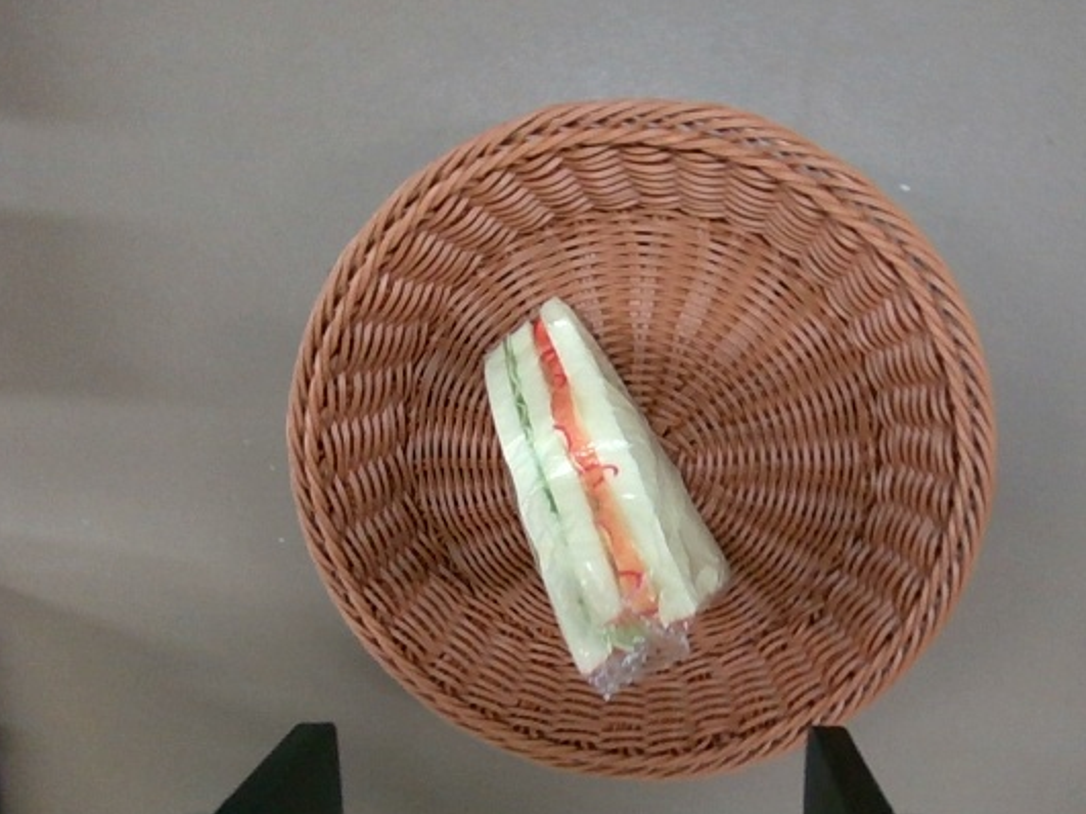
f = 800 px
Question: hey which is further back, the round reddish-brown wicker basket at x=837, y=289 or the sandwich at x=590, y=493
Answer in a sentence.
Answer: Ranking the round reddish-brown wicker basket at x=837, y=289 and the sandwich at x=590, y=493 by depth, the farther comes out as the round reddish-brown wicker basket.

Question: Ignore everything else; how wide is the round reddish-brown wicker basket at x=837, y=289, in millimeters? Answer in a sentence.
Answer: The true width of the round reddish-brown wicker basket at x=837, y=289 is 288 millimeters.

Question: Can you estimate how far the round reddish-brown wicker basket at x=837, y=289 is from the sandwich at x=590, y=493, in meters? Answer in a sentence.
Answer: The round reddish-brown wicker basket at x=837, y=289 lies at a distance from the sandwich at x=590, y=493 of about 0.14 meters.

